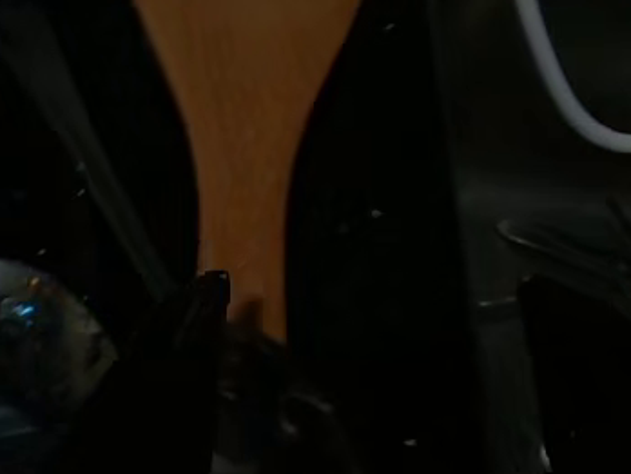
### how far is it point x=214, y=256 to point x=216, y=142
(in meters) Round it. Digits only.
0.03

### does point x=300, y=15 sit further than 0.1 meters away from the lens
Yep.

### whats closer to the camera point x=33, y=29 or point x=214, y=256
point x=214, y=256

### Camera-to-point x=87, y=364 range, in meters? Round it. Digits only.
0.14

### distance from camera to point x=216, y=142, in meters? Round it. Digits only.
0.17

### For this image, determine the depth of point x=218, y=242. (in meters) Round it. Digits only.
0.16

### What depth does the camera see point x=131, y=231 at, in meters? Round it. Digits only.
0.16

